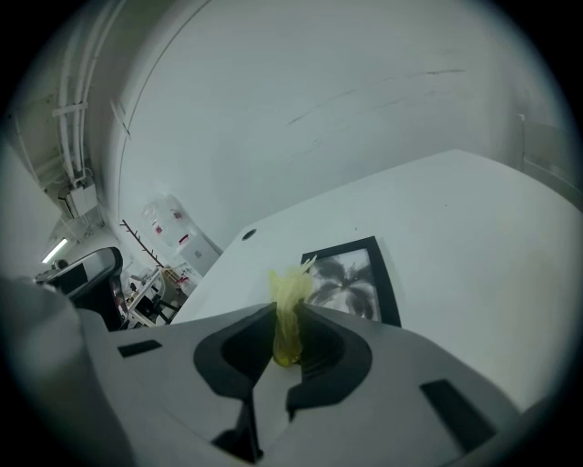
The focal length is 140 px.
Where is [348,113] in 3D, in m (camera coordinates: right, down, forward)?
(0.252, -0.516, 0.462)

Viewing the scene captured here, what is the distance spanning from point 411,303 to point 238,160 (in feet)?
2.912

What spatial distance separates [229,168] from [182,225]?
0.806 metres

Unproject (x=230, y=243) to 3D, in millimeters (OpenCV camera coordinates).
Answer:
(-531, 98, 1140)

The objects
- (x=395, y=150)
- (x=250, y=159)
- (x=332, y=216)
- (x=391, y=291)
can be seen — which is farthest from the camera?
(x=250, y=159)

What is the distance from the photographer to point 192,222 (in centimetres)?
112.7

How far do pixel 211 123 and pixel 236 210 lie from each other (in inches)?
22.51

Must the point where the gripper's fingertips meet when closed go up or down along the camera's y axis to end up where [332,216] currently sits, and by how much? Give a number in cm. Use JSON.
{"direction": "up", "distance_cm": 8.9}

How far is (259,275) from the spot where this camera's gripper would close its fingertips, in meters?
0.182

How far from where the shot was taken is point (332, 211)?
0.330 m

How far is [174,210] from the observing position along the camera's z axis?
41.12 inches

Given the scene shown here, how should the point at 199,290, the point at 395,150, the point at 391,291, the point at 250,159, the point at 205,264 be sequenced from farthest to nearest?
the point at 205,264, the point at 250,159, the point at 395,150, the point at 199,290, the point at 391,291

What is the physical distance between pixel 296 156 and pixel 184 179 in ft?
2.905

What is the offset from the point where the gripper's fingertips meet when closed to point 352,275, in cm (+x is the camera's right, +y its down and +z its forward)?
(8.3, 0.0, 4.9)

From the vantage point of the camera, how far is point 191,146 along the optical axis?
0.706m

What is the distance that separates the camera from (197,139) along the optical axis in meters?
0.672

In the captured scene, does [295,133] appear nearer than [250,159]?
Yes

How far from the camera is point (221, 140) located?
2.162ft

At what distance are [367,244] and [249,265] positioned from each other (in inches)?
10.65

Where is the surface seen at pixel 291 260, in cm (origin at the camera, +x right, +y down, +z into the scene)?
(0.2, 5.5, 26.1)

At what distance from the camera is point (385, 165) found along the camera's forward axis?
0.544 metres

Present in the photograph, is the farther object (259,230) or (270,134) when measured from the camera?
(270,134)

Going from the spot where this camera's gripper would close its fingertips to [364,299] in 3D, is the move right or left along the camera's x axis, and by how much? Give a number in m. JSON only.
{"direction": "right", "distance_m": 0.083}

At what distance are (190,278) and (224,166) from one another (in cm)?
115.6

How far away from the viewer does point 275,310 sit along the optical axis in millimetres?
97

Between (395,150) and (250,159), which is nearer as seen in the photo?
(395,150)

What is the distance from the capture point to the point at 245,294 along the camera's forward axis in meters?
0.247
